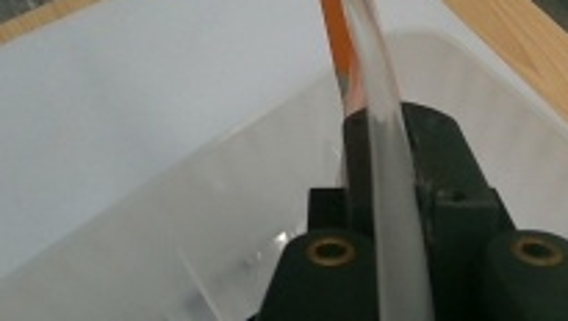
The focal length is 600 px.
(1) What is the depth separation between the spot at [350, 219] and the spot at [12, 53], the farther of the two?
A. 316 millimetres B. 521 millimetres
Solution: A. 316 millimetres
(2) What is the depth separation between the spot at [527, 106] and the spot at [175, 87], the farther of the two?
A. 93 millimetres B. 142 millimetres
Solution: B. 142 millimetres
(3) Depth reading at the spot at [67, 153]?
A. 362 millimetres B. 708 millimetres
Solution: A. 362 millimetres
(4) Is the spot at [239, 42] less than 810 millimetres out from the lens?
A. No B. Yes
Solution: B. Yes
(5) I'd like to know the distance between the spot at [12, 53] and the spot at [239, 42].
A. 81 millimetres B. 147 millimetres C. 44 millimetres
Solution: B. 147 millimetres
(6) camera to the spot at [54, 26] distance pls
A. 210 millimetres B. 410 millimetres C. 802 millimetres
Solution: B. 410 millimetres
